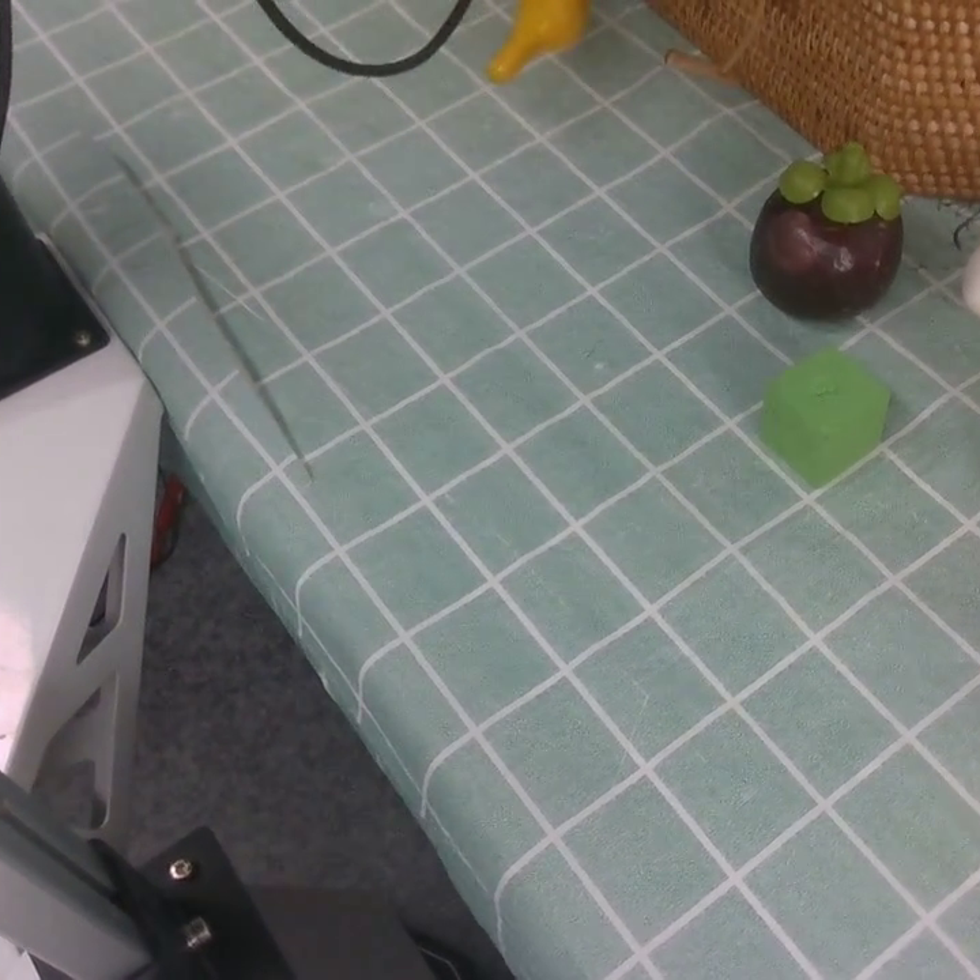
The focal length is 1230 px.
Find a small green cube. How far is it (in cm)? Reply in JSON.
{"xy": [822, 419], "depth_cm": 47.1}
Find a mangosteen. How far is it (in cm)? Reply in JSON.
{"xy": [828, 229], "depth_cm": 50.1}
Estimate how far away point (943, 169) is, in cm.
55.3
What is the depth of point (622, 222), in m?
0.57
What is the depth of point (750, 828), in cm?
41.8
